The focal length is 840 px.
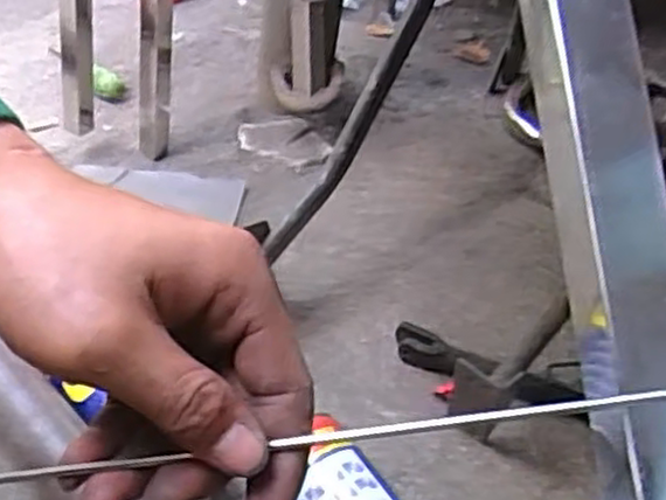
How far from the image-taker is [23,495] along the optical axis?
0.599 meters

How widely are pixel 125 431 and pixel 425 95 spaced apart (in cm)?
84.8

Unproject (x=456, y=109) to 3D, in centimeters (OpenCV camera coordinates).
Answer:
(14.1, -16.6, 105.5)

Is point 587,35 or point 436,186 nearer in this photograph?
point 587,35

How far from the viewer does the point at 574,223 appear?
0.285 m

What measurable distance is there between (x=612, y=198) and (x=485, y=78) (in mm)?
881

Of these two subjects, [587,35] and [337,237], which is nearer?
[587,35]

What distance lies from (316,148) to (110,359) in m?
0.750

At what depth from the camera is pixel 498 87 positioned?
109.3 cm

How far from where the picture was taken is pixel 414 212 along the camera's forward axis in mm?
911

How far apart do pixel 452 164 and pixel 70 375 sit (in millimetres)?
780

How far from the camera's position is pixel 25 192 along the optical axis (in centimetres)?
24.7

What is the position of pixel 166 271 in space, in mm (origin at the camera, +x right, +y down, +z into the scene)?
(-48, 6, 240)

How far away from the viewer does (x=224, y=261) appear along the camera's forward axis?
24.9 cm

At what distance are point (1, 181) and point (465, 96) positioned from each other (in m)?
0.881

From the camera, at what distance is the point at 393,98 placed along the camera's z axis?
105.7 centimetres

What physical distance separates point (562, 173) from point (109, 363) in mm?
156

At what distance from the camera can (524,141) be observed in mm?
1023

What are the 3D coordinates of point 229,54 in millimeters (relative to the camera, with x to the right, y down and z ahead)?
(-137, -255, 1111)

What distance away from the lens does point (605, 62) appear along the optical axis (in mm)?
287
